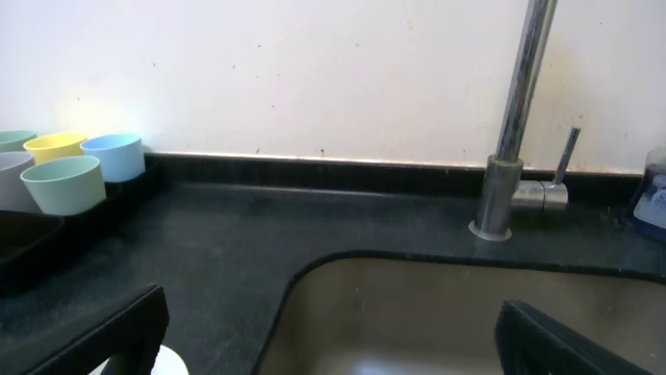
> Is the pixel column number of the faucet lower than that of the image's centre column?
No
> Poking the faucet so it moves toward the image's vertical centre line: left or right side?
Right
